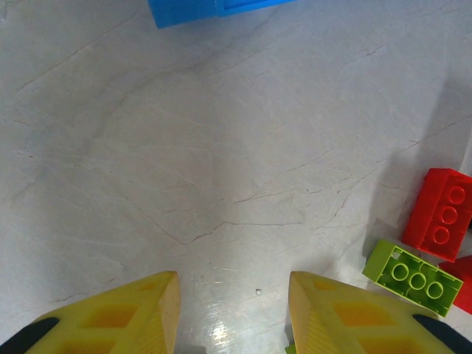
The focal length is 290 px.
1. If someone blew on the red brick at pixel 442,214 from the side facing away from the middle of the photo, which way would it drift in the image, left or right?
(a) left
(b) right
(a) left
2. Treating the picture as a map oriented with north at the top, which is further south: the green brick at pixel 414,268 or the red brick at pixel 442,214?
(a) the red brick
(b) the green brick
(b) the green brick
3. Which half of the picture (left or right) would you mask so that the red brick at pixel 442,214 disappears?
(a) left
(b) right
(b) right
